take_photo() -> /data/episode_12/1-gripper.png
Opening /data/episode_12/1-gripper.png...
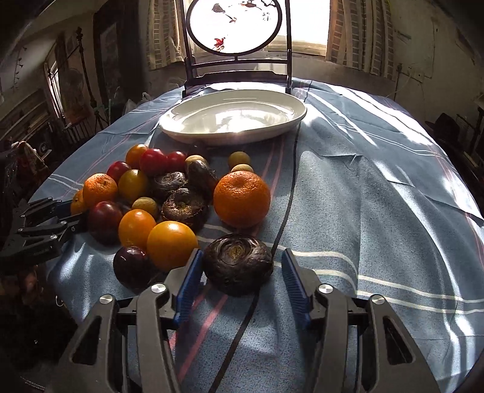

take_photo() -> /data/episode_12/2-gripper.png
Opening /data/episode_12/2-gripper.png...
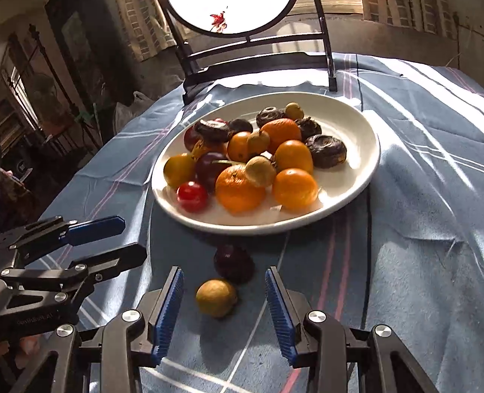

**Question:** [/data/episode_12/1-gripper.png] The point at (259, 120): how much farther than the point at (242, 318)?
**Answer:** 8.0 inches

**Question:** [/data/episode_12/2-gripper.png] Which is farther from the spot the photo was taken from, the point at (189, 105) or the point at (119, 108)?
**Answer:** The point at (119, 108)

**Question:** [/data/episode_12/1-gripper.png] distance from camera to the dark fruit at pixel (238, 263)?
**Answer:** 4.2 inches

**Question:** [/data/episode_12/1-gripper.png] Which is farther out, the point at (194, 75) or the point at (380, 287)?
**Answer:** The point at (194, 75)

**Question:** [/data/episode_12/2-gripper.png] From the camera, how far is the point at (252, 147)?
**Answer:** 8.9 inches

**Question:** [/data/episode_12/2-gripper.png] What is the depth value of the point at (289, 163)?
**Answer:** 8.2 inches

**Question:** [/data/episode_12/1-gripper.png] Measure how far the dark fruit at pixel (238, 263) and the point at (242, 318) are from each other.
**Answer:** 1.4 inches

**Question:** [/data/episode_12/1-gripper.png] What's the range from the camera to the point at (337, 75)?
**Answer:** 33.1 inches

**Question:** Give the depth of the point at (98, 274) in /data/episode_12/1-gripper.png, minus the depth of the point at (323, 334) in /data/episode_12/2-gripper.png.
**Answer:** 1.6 inches

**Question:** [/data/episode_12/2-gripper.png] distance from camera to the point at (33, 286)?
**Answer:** 3.5 inches

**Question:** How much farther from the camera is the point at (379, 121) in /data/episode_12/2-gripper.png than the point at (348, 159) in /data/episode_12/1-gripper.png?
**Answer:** 2.2 inches

